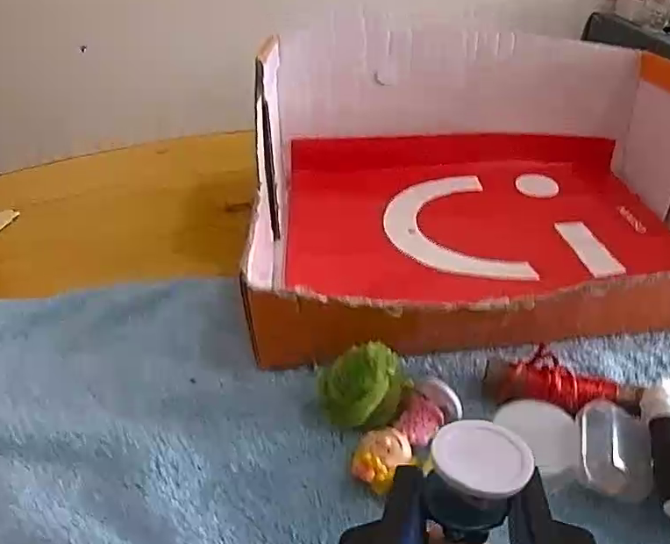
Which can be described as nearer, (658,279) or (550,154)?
(658,279)

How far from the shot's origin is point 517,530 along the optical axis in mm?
89

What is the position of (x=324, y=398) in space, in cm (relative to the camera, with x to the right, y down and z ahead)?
(-0.5, 4.9, 20.5)

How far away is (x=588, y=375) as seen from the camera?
21.5cm

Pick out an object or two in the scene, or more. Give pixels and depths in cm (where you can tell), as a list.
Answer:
- small sailor figurine (475, 500): 9.4 cm
- red-wrapped toy (557, 386): 19.9 cm
- clear cup (605, 452)
- blue towel (114, 439): 21.1 cm
- open orange cardboard box (509, 316): 21.6 cm
- green fuzzy ball (364, 382): 19.3 cm

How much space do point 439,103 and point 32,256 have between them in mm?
321

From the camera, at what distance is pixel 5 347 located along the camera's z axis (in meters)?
0.268

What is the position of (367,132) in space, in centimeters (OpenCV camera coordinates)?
(2.1, -10.3, 38.9)

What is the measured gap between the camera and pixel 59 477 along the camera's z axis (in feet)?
0.641

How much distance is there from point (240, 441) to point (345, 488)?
0.048 meters

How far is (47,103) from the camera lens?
1.275 m

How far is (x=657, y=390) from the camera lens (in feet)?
0.569

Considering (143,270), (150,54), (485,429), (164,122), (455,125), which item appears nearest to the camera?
(485,429)

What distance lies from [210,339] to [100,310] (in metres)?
0.078

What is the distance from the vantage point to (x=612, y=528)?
156 mm

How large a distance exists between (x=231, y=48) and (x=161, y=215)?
40.45 inches

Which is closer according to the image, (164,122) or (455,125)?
(455,125)

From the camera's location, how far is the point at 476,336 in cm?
22.7
